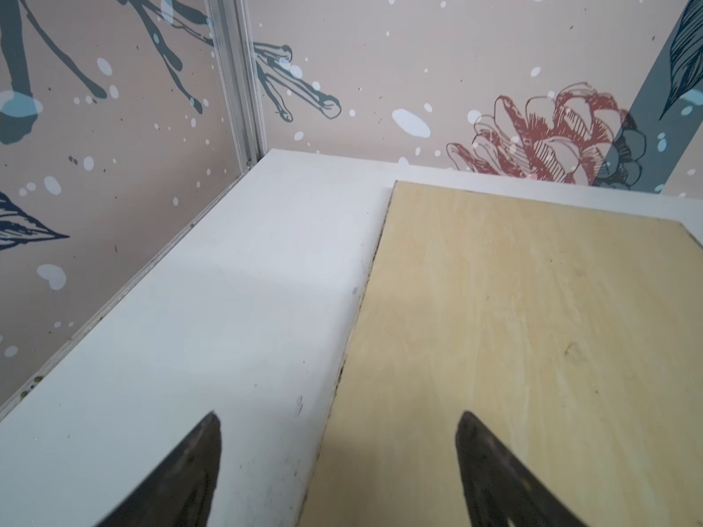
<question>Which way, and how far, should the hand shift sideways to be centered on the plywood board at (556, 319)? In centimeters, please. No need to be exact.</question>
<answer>right by 16</answer>
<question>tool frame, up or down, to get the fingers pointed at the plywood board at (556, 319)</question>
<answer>down</answer>
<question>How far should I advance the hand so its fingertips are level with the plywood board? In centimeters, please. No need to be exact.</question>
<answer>12</answer>
